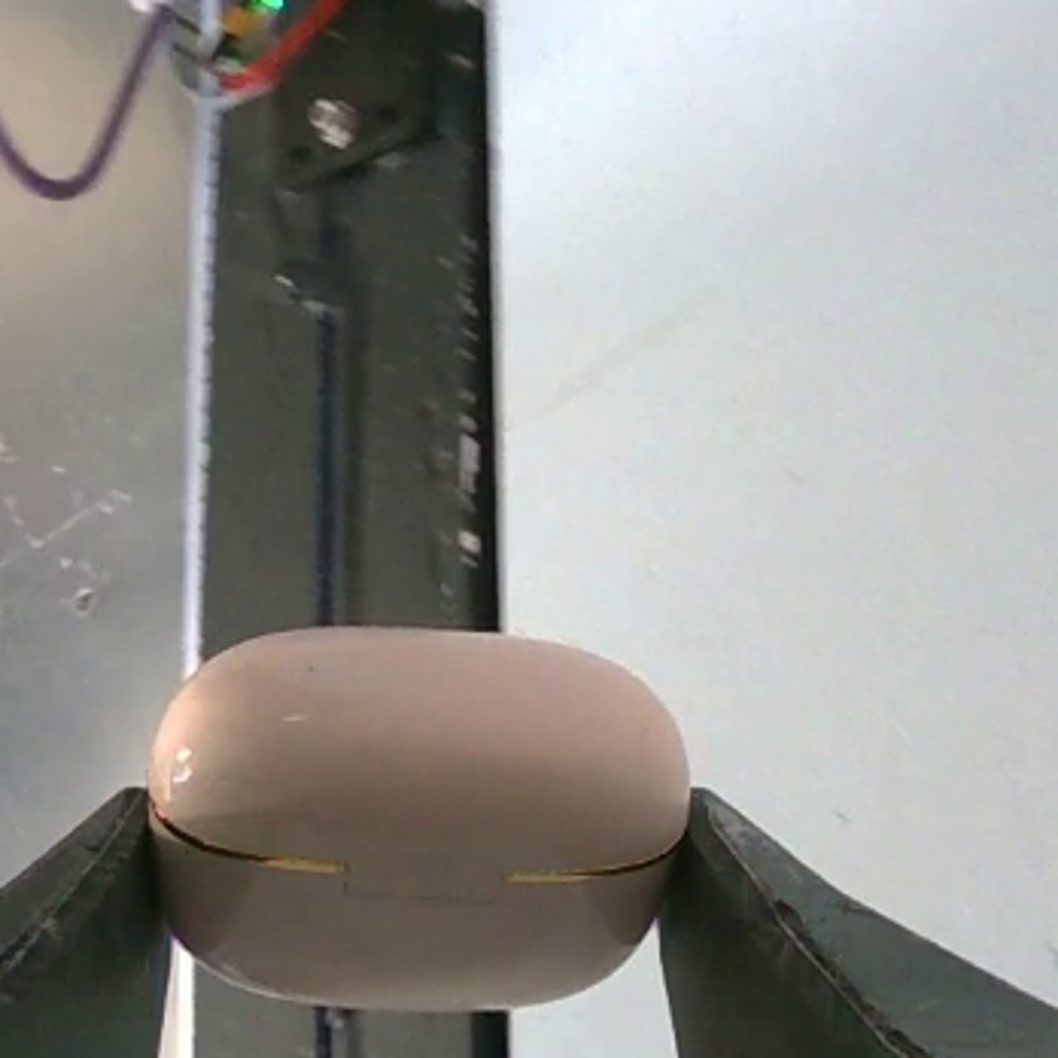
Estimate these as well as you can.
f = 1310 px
Prompt: Measured side to side, is the cream charging case @ column 421, row 819 larger than 98 mm?
Response: No.

Prompt: Checking: how far is the cream charging case @ column 421, row 819 from my camera right now in mm? Number only.
Response: 120

